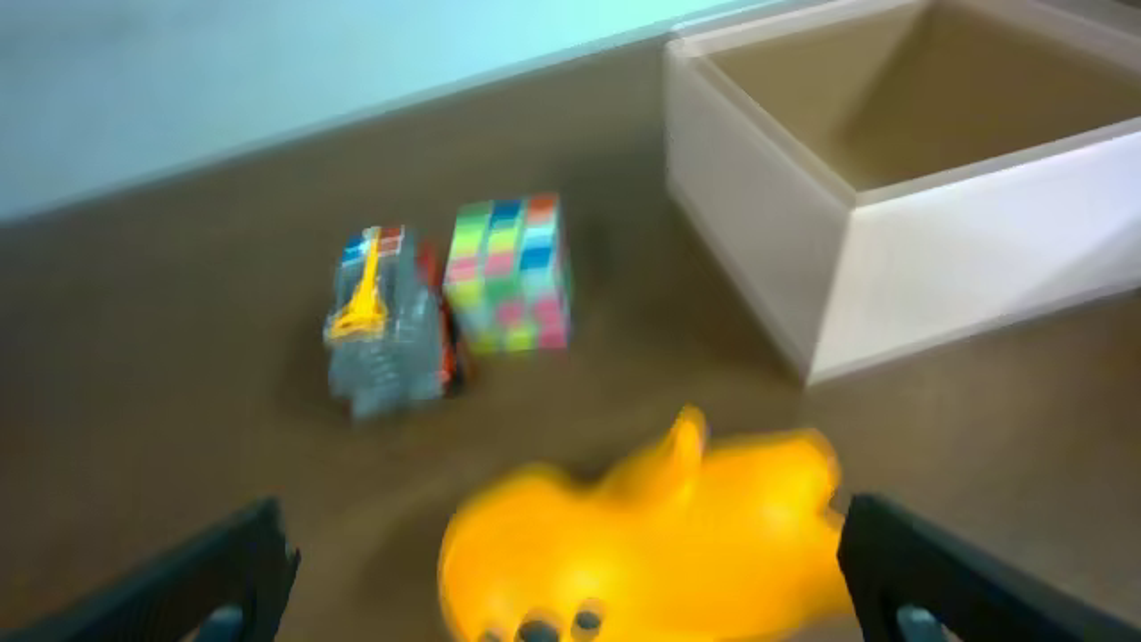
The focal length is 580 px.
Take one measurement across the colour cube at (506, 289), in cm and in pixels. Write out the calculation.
Physical size ~ 8.5 cm
Edges: (500, 199), (511, 350)
Apparent size = sqrt((511 - 500)**2 + (350 - 199)**2) = 151 px
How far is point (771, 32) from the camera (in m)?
0.345
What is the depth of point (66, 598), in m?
0.262
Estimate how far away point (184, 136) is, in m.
0.527
